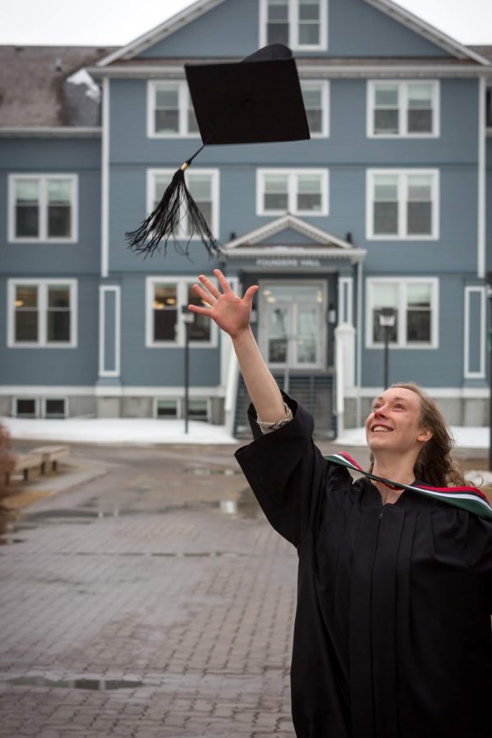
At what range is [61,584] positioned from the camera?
10199 millimetres

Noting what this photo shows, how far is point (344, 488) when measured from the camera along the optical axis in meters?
3.26

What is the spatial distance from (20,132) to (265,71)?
3149 cm

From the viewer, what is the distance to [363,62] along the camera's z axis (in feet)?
108

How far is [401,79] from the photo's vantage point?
108 feet

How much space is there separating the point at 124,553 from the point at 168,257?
70.9 feet

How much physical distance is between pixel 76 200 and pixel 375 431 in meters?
31.8

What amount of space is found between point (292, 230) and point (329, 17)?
688cm

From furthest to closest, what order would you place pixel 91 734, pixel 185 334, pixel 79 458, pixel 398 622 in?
pixel 185 334 → pixel 79 458 → pixel 91 734 → pixel 398 622

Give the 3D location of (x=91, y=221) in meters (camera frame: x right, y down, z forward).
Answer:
(-4.85, -4.61, 34.23)

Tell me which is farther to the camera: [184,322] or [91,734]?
[184,322]

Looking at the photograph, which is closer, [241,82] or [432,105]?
[241,82]

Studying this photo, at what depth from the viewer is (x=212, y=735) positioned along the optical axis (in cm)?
595

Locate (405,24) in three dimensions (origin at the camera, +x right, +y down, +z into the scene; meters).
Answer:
(4.81, -10.35, 32.88)

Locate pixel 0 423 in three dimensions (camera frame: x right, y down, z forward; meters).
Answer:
(-3.67, 0.81, 16.35)

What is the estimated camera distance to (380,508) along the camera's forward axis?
3.10 metres

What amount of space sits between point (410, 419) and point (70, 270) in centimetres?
3174

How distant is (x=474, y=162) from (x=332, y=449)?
1169cm

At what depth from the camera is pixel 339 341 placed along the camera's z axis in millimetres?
30728

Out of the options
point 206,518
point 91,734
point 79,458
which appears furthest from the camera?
point 79,458

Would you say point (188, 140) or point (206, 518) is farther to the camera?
point (188, 140)

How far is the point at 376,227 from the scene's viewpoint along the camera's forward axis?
33186 mm

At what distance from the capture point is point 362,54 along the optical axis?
3319 centimetres
